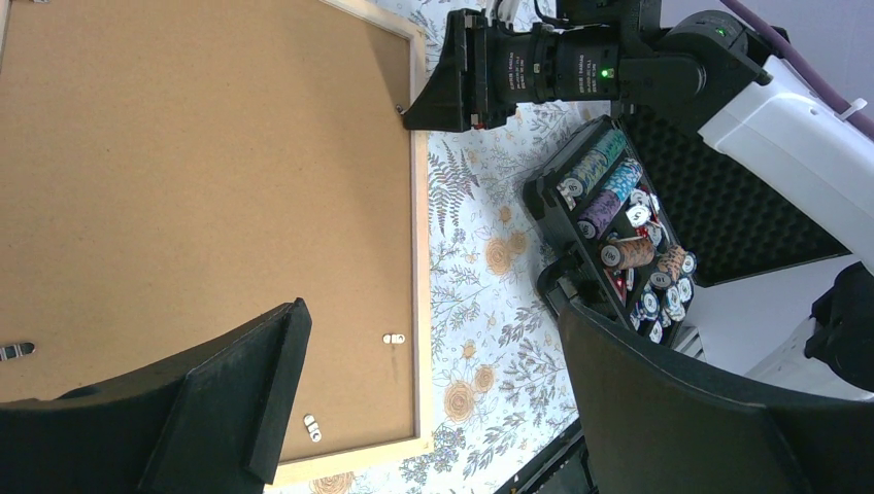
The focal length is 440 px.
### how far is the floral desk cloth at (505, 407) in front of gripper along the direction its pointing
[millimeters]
approx. 105 mm

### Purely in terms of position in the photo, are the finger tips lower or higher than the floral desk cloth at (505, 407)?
higher

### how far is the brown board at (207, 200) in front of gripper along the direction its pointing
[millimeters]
approx. 166 mm

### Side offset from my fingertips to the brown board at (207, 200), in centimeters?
left: 17.6 cm

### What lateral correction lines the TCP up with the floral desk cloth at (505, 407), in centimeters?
right: 7.7 cm

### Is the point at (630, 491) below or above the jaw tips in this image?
below

